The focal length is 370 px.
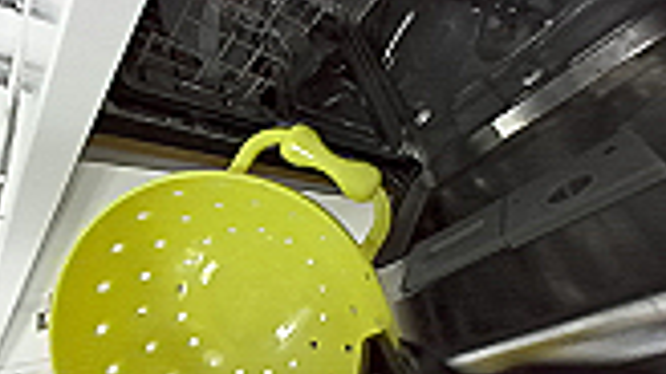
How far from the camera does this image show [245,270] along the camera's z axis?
0.560ft

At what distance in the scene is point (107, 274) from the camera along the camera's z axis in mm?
151

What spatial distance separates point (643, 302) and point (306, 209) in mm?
192

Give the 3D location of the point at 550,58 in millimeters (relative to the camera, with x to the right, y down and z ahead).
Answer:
(425, -251, 718)

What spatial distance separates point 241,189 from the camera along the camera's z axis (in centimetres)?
14.9

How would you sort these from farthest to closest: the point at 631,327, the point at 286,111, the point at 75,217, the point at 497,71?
the point at 497,71, the point at 286,111, the point at 75,217, the point at 631,327

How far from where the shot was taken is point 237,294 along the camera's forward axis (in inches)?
6.69

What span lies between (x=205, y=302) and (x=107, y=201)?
11.53 inches

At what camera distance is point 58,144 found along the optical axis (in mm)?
307

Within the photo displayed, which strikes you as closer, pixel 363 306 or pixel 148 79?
pixel 363 306

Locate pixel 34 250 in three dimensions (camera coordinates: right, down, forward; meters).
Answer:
(-0.347, 0.073, 0.425)

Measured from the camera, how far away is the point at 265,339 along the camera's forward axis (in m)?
0.17

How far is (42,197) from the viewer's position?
354mm

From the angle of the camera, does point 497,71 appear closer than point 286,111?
No

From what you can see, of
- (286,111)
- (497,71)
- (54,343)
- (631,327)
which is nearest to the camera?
(54,343)

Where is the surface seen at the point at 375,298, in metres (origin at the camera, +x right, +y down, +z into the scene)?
(0.016, 0.041, 0.134)

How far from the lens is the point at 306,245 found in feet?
0.53

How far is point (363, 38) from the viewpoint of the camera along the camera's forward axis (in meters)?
0.94

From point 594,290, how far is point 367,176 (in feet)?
0.56

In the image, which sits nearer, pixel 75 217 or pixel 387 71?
pixel 75 217

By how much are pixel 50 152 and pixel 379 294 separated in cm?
32.3

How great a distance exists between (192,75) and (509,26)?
0.66 m

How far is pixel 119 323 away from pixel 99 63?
0.19 metres
